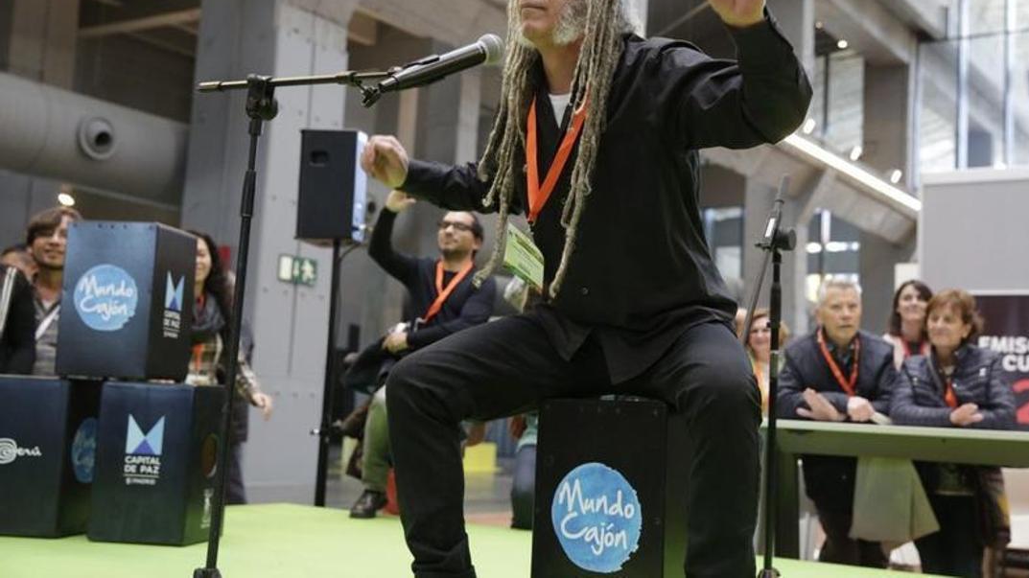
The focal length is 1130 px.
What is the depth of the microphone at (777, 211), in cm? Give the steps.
Opposite edges: (787, 176), (769, 245)
Physical size across the line of sight ≈ 19.4 cm
Size in pixels = √((787 - 769)² + (245 - 176)²) = 71 px
Distance = focal length · physical size / size in pixels = 1130 · 19.4 / 71 = 308.8 cm
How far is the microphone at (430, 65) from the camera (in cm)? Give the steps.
Opposite edges: (372, 88), (503, 44)
Physical size across the line of sight ≈ 29.7 cm
Size in pixels = √((503 - 372)² + (88 - 44)²) = 138 px
Distance = focal length · physical size / size in pixels = 1130 · 29.7 / 138 = 243.2 cm
